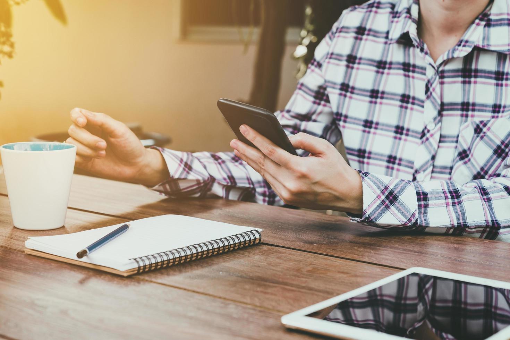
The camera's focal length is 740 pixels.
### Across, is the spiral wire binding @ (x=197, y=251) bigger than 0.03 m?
no

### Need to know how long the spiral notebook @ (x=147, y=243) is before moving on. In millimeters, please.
about 221 mm

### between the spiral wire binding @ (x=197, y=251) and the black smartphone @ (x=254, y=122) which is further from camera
the black smartphone

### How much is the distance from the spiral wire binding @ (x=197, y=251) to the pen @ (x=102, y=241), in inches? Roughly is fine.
about 3 in

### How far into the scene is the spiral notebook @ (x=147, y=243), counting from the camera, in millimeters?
about 696 mm

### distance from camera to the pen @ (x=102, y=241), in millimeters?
about 676 mm

